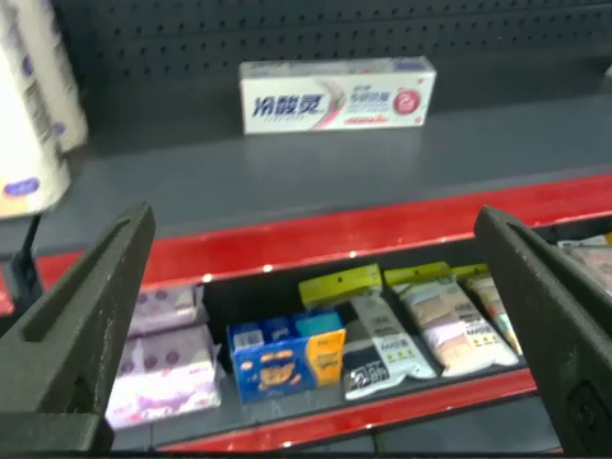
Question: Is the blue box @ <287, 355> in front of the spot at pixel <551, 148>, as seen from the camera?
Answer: no

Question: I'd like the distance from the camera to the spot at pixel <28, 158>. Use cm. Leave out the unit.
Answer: 31.8

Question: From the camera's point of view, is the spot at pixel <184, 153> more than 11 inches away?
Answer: yes

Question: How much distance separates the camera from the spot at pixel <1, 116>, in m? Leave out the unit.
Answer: 0.294

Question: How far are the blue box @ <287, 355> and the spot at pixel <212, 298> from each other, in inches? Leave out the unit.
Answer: 10.6

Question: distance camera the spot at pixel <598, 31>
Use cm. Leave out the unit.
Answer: 64.9

